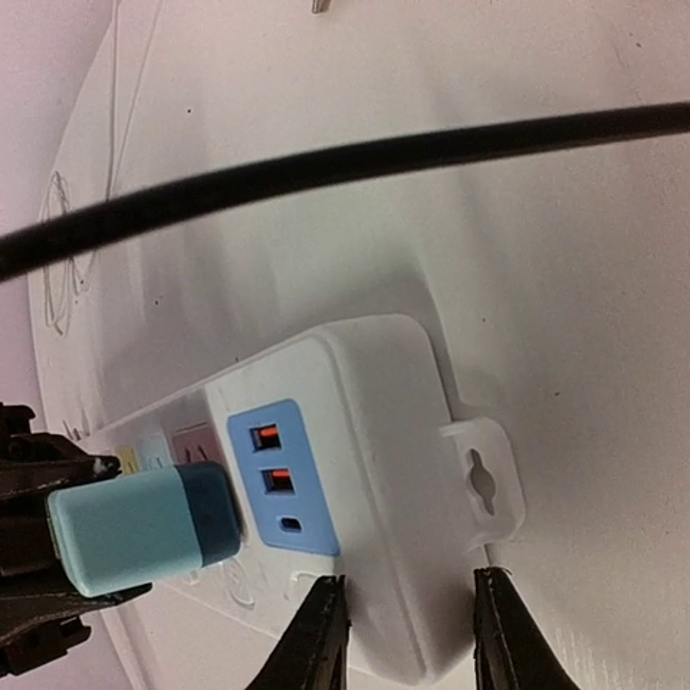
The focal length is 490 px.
Pulling the teal charger block located at (143, 528) to centre it in the picture: is the trailing edge its left or right side?
A: right
B: left
Answer: B
A gripper sweeps horizontally across the image from the right edge to the left edge. Which does it pass first, the teal charger block located at (143, 528) or the white charger block located at (370, 459)?
A: the teal charger block
B: the white charger block
Answer: B
